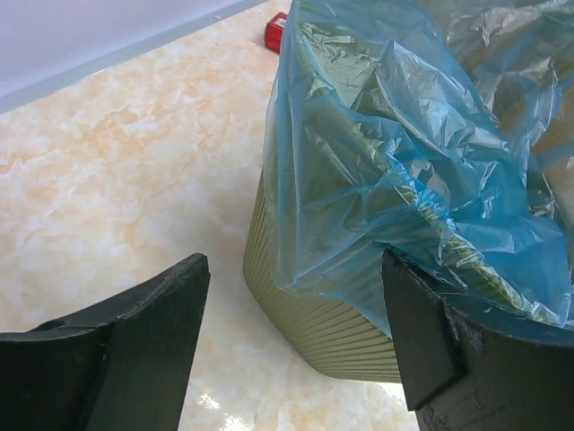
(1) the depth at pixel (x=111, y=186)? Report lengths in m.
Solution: 0.40m.
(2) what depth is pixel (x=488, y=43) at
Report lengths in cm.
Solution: 25cm.
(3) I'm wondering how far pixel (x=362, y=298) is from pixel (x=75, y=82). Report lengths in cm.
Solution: 48cm.
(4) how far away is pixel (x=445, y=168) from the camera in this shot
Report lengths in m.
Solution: 0.20m.
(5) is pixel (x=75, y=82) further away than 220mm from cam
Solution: Yes.
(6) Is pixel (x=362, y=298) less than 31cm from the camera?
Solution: Yes.
